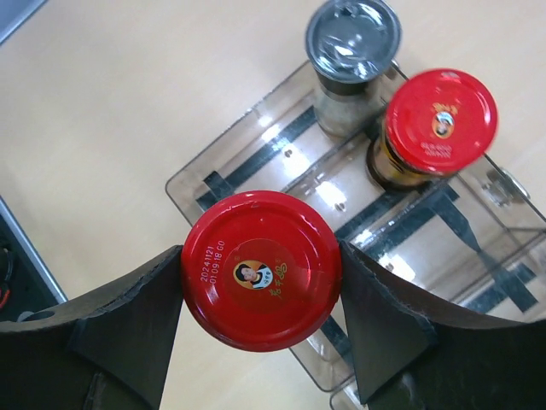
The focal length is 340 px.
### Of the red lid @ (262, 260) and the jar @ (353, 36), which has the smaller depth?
Pretty sure it's the red lid.

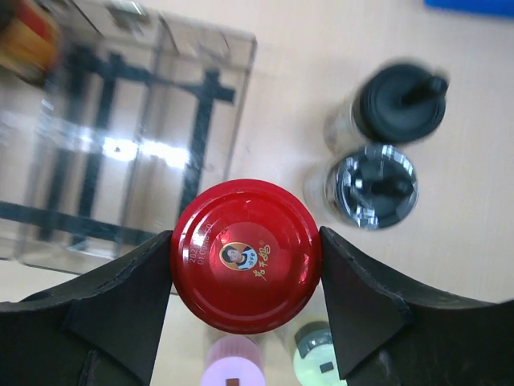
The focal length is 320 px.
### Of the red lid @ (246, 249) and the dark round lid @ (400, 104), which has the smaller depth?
Pretty sure it's the red lid.

